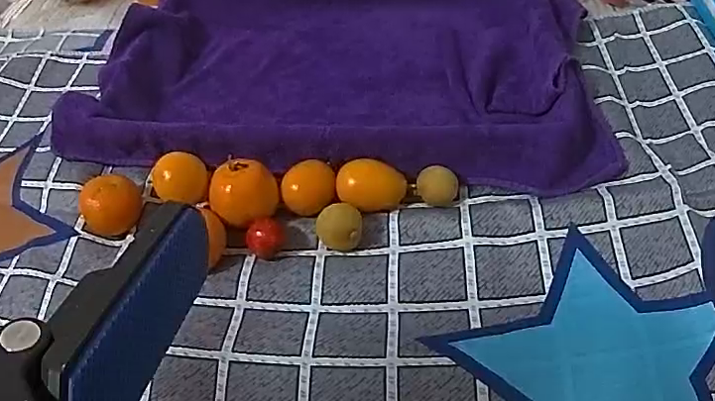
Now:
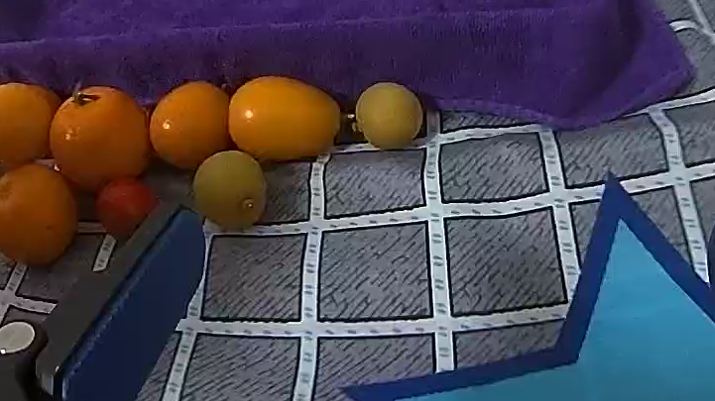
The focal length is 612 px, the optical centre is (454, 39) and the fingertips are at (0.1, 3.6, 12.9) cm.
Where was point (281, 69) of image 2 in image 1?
[369, 154]
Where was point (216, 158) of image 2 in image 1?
[331, 208]
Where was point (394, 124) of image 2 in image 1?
[441, 191]
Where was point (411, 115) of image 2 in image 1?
[452, 186]
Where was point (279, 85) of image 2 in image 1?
[369, 164]
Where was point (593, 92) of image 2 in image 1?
[563, 175]
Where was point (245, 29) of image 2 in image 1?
[338, 127]
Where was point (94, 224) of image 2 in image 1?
[239, 249]
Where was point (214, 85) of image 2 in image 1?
[323, 162]
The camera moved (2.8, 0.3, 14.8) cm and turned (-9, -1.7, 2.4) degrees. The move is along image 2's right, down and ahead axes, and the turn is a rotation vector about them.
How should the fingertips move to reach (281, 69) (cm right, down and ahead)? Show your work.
In image 1: (369, 154)
Lens distortion: small
Without the rotation = (369, 154) rotated by (9, 1.7, -2.4) degrees = (392, 59)
Parallax in x = 392 - 281 = 111 px
Pixels from centre = 392 - 454 = -62 px
Depth = (focal length * move right - pixels from centre * move ahead) / parallax = (612 * 2.8 - (-62) * 14.8) / 111 = (1713.6 - (-917.6)) / 111 = 2631.2 / 111 = 23.7 cm
Right of the camera ≈ -6.9 cm
Down from the camera ≈ 1.2 cm
From the fingertips = (right, down, depth) - fingertips = (-6.9, 1.2, 23.7) - (0.1, 3.6, 12.9) = (-7.0, -2.4, 10.8) cm
If I closed now, would that point be between the fingertips? no
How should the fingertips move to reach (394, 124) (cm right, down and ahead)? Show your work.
In image 1: (441, 191)
Lens distortion: small
Without the rotation = (441, 191) rotated by (9, 1.7, -2.4) degrees = (464, 92)
Parallax in x = 464 - 394 = 70 px
Pixels from centre = 464 - 454 = 10 px
Depth = (focal length * move right - pixels from centre * move ahead) / parallax = (612 * 2.8 - 10 * 14.8) / 70 = (1713.6 - 148) / 70 = 1565.6 / 70 = 22.4 cm
Right of the camera = (x - centre x) * depth / focal length = (394 - 454) * 22.4 / 612 = -2.2 cm
Down from the camera = (y - centre y) * depth / focal length = (124 - 39) * 22.4 / 612 = 3.1 cm
From the fingertips = (right, down, depth) - fingertips = (-2.2, 3.1, 22.4) - (0.1, 3.6, 12.9) = (-2.3, -0.5, 9.5) cm
If I closed now, would that point be between the fingertips? no
